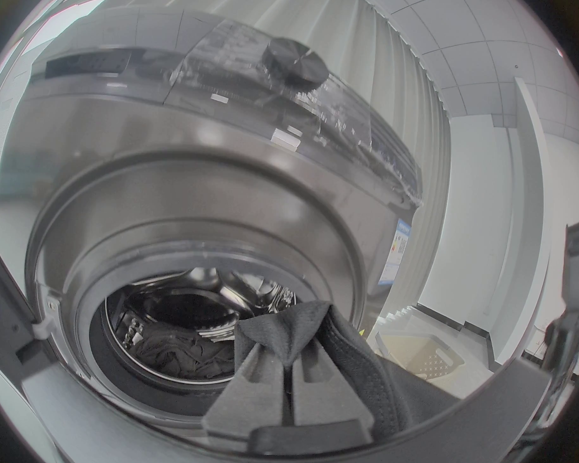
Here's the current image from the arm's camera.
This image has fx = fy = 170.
Locate the drum and estimate the distance from the camera (m).

(188, 307), 0.390 m

How far into the scene is the point at (374, 303), counting from the camera, in m? Number only.

0.249

What distance is the point at (267, 156) from the camera at, in m? Number only.

0.121

